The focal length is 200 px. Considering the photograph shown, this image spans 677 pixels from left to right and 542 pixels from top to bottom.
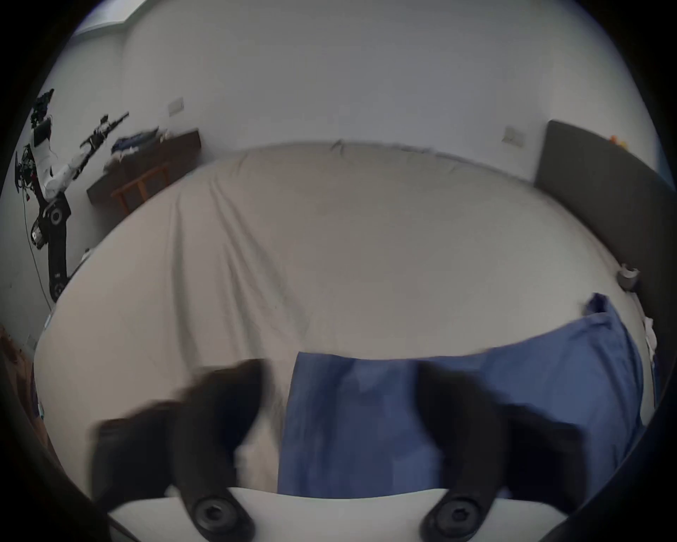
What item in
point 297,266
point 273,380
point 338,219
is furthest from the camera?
point 338,219

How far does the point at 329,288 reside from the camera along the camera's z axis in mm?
214

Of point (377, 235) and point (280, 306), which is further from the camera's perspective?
point (377, 235)

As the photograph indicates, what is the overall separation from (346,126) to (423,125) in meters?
0.412

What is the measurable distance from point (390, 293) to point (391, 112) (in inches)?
41.34

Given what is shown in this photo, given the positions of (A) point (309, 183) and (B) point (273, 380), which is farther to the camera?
(A) point (309, 183)

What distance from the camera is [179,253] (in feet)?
0.877

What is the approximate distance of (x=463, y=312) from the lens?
0.186 meters

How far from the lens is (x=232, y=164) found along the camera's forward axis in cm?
69.9

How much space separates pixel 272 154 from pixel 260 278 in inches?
31.06

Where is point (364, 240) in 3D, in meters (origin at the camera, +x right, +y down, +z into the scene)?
(0.035, -0.044, 0.278)

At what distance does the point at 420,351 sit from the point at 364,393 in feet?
0.204

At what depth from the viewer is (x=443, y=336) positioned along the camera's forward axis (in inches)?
6.59

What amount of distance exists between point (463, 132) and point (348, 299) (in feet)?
3.880

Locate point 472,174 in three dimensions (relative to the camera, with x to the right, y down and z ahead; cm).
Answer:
(54.0, -39.3, 63.5)

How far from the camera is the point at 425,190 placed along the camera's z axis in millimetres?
438

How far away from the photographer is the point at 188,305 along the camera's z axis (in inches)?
7.59

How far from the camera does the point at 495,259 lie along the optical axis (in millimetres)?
252

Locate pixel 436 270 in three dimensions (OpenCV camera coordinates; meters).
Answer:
(0.123, -0.001, 0.234)

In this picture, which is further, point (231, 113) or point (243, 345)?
point (231, 113)

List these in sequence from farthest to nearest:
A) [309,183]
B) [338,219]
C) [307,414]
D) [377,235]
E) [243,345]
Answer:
[309,183] > [338,219] > [377,235] > [243,345] > [307,414]

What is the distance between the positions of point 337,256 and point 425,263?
0.114 metres

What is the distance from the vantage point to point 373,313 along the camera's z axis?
7.47 inches
